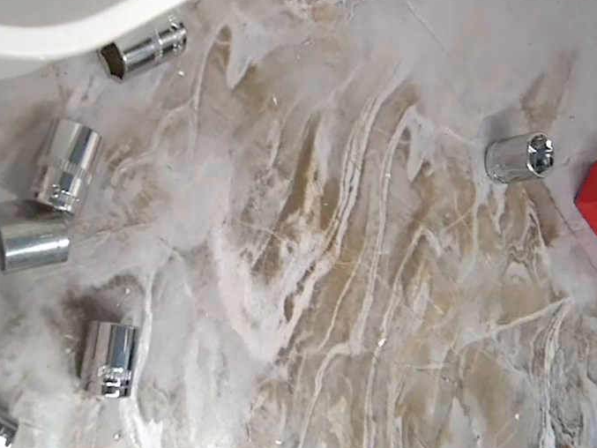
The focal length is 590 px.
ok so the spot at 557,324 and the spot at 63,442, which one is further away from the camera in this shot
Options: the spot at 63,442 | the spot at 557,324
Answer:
the spot at 557,324
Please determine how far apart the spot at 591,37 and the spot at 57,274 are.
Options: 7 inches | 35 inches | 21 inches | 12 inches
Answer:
12 inches
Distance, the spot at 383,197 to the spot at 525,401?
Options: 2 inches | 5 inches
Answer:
5 inches
